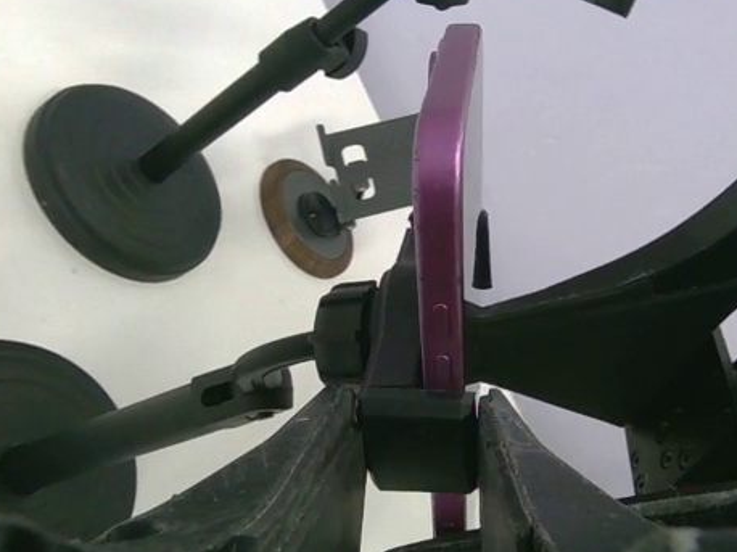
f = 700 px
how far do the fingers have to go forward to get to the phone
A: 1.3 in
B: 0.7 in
B

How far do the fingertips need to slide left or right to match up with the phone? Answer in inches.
Right 0.2 in.

